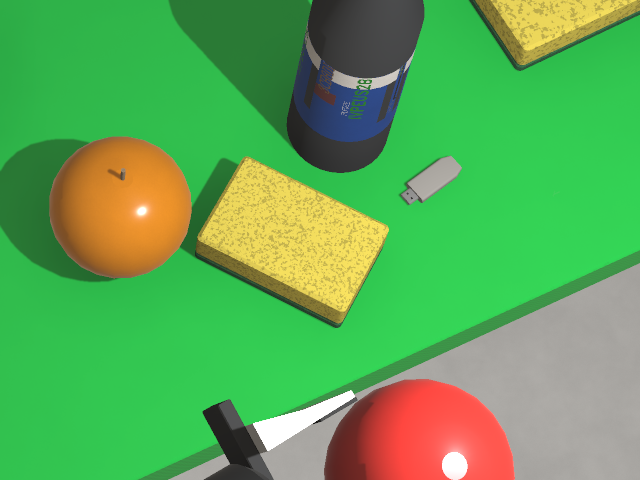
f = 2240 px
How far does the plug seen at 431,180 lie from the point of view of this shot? 1.3 m
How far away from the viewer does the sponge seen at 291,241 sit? 1.3 m
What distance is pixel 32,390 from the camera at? 1.2 m
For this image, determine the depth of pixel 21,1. 1.3 m
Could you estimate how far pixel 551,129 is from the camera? 1.3 m
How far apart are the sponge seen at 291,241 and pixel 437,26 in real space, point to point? 0.2 m
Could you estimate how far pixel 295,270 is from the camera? 1.2 m
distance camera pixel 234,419 0.9 m
